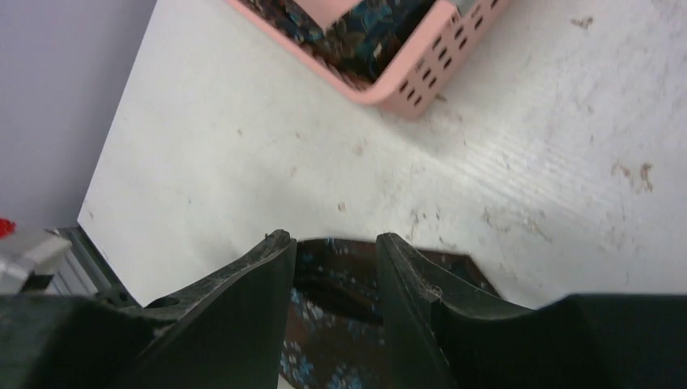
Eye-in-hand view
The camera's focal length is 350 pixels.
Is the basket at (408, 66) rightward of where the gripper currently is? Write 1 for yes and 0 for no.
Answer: 1
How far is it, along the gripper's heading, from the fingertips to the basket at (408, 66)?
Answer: 7.6 cm along the approach axis.
